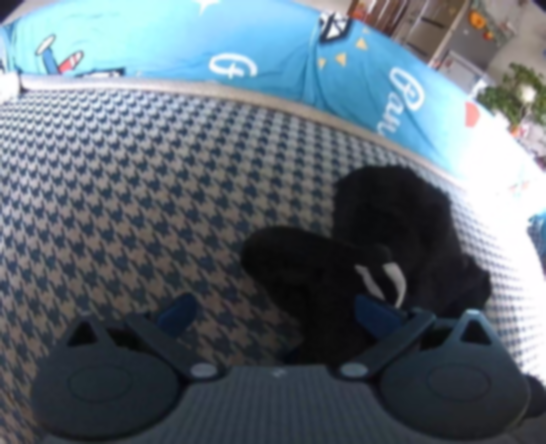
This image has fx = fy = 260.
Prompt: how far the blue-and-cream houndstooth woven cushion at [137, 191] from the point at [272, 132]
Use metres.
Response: 0.190

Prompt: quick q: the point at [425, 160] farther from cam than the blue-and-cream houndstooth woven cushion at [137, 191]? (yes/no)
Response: yes

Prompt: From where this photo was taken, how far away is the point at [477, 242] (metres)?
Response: 0.359

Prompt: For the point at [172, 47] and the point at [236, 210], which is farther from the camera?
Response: point at [172, 47]

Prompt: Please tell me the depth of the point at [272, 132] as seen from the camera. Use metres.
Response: 0.322

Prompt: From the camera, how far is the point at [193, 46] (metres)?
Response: 0.301

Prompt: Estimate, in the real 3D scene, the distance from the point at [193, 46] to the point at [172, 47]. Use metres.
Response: 0.035

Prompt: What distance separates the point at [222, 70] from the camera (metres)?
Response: 0.332

